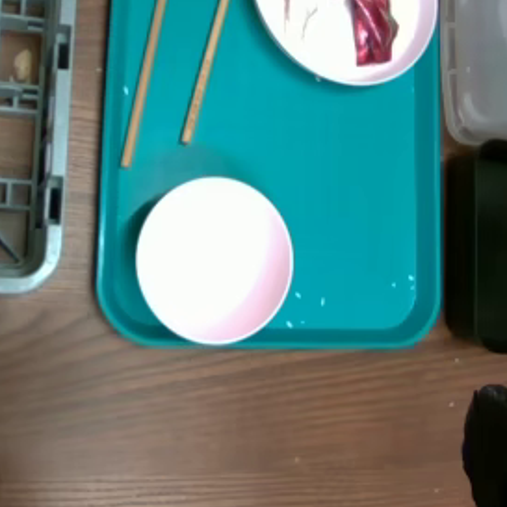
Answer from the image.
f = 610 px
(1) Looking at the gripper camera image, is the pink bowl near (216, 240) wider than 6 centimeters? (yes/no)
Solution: yes
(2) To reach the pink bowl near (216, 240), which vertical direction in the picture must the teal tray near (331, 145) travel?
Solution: down
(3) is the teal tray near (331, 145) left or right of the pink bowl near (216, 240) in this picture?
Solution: right
